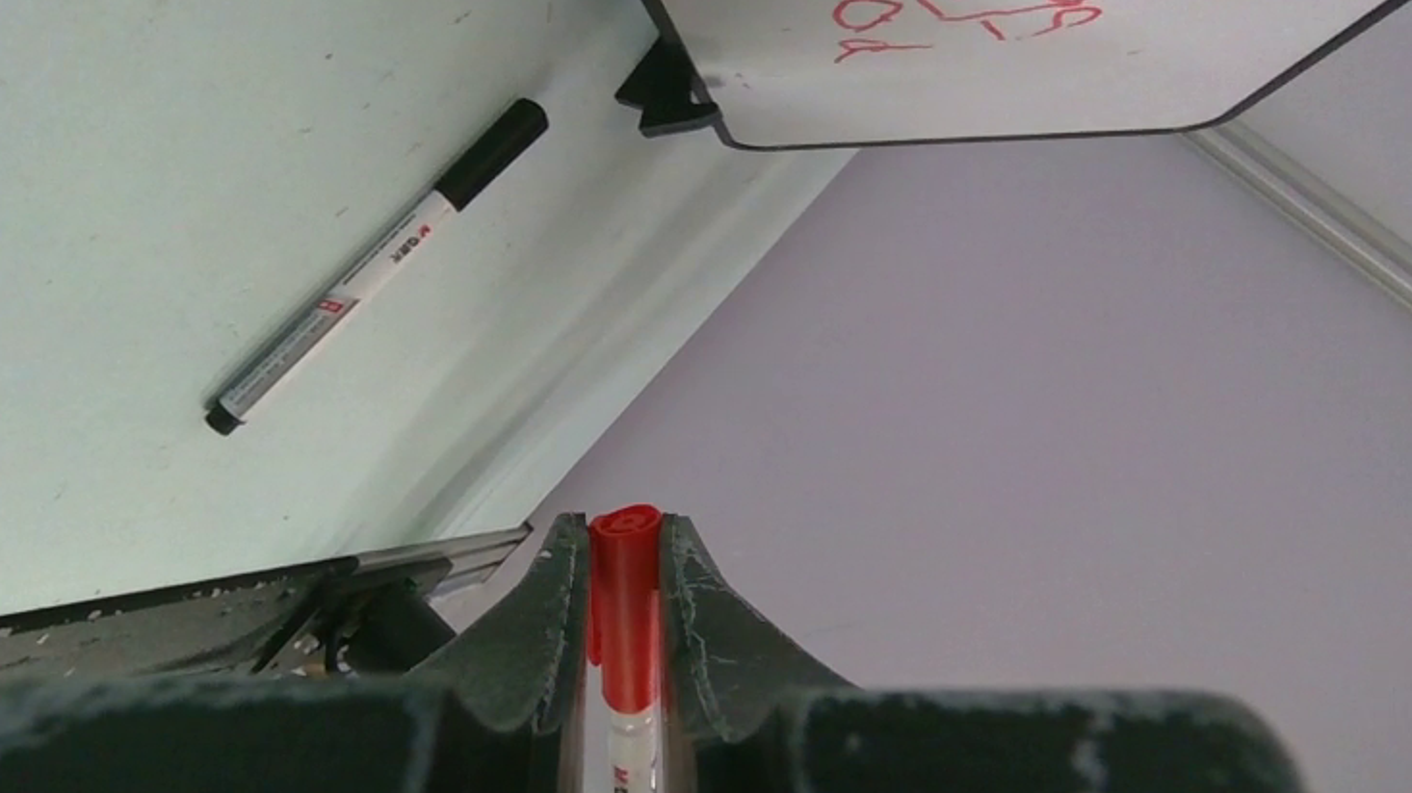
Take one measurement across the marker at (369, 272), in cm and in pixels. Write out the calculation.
Actual size ≈ 14.2 cm
Endpoints: (212, 427), (539, 107)
Size in pixels = sqrt((539 - 212)^2 + (427 - 107)^2) = 458 px
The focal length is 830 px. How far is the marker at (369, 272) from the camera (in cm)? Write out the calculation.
Depth = focal length * actual size / size in pixels = 830 * 14.2 / 458 = 25.7 cm
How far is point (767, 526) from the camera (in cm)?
81.0
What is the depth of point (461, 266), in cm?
31.6
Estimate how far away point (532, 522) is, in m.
0.85
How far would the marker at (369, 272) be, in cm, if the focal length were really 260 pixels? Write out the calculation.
Depth = focal length * actual size / size in pixels = 260 * 14.2 / 458 = 8.1 cm
